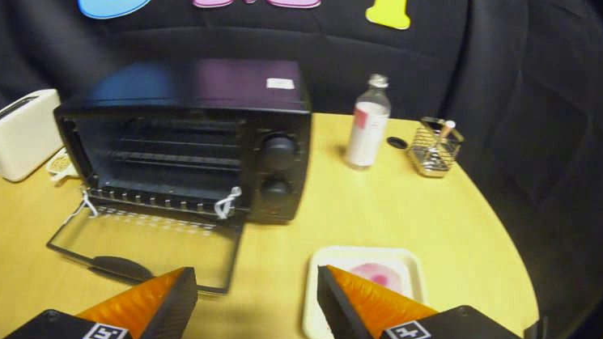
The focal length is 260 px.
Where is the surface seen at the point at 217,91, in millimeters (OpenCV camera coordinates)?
(-93, -103, 279)

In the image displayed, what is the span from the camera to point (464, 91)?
34.23 inches

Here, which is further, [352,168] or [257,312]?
[352,168]

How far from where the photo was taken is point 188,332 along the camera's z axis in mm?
220

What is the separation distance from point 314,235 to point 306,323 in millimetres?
147

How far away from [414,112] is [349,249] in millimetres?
815

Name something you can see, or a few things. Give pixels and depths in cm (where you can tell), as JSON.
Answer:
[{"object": "white toaster", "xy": [19, 134]}, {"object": "bottle", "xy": [367, 124], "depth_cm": 47.0}, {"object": "toaster oven", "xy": [192, 137], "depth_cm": 39.7}, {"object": "food", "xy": [378, 274], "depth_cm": 31.0}, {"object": "white tray", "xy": [410, 260], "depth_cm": 32.7}, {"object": "wire basket", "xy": [436, 148]}]

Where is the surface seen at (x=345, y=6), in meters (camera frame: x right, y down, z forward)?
(0.158, -0.556, 0.652)

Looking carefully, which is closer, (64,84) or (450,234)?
(450,234)

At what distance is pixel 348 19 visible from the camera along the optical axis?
683 millimetres

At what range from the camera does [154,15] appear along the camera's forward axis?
55.4 centimetres

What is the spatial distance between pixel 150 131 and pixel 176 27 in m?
0.452

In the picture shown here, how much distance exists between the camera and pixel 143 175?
359mm

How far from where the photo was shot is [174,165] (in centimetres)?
37.5

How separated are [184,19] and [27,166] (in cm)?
61.2

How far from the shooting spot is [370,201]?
1.406 feet

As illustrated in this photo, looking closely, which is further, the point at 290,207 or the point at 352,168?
the point at 352,168

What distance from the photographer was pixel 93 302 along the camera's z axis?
0.688 ft
